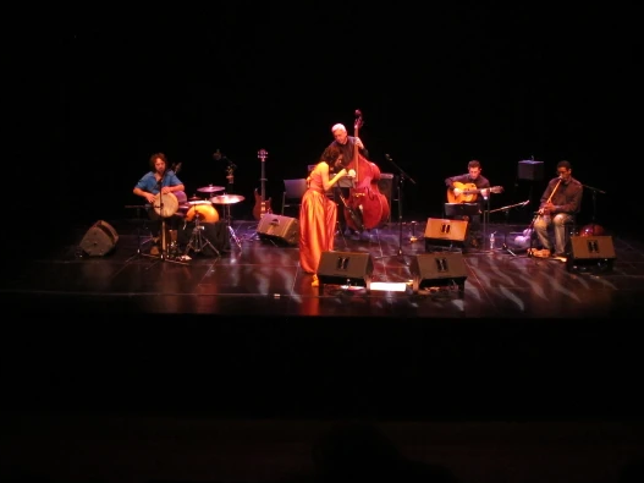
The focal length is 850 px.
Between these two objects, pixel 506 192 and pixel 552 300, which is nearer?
pixel 552 300

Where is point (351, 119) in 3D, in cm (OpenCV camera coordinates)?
(38, -158, 1093)

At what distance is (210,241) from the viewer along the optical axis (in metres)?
9.03

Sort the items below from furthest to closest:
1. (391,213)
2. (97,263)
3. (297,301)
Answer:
(391,213) > (97,263) > (297,301)

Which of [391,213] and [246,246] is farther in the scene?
[391,213]

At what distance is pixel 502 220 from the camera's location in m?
11.1

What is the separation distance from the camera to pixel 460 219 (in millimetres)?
9339

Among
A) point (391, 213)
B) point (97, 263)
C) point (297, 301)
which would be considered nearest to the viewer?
point (297, 301)

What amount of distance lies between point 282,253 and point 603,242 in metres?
3.32

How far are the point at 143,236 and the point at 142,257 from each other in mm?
1268

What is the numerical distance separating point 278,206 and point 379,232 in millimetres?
1625

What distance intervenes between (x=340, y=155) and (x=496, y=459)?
3.67 metres

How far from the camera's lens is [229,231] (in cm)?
928

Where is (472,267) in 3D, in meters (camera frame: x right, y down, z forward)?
(1.52, 0.26, 8.50)

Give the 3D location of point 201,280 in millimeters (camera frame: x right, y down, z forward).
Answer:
(-1111, 360, 7870)

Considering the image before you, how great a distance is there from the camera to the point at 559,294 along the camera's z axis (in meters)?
7.34

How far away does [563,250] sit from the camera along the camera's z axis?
892 cm

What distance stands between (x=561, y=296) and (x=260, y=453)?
3256mm

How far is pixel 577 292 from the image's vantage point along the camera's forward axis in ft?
24.2

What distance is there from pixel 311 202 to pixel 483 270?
1904mm

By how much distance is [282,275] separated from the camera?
8070 mm

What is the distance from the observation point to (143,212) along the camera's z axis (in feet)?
37.9

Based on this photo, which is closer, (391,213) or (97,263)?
(97,263)
